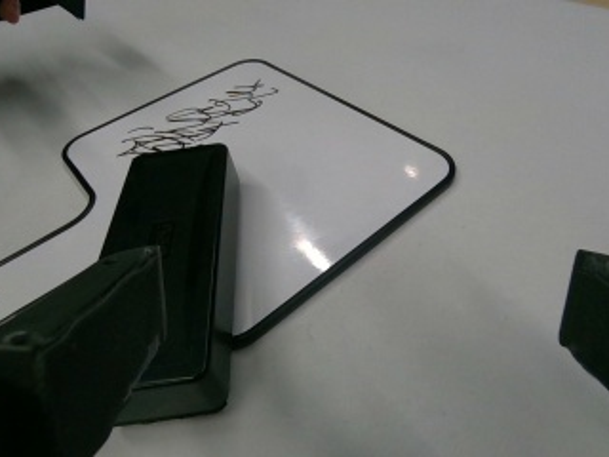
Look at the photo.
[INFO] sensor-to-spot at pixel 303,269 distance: 18.6 cm.
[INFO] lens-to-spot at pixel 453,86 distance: 27.7 cm.
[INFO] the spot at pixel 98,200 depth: 23.7 cm.
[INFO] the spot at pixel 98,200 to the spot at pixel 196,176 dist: 8.0 cm.
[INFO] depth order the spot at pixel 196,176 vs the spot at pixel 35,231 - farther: The spot at pixel 35,231.
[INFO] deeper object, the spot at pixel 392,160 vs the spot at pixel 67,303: The spot at pixel 392,160.
